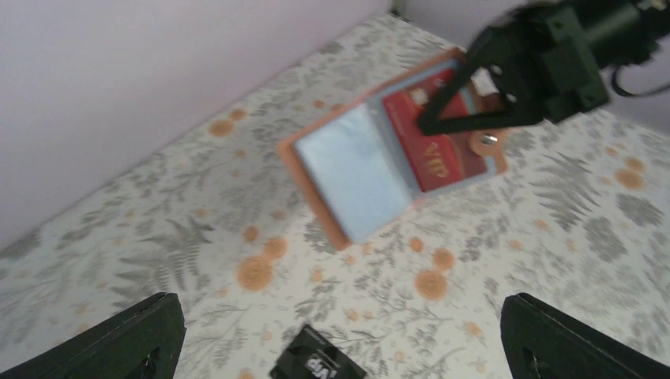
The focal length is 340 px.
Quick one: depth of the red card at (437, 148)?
10.4 inches

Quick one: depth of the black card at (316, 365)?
14.5 inches

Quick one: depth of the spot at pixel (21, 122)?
14.8 inches

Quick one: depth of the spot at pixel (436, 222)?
18.8 inches

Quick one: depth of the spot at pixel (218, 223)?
18.3 inches

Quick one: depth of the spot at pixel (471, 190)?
20.2 inches

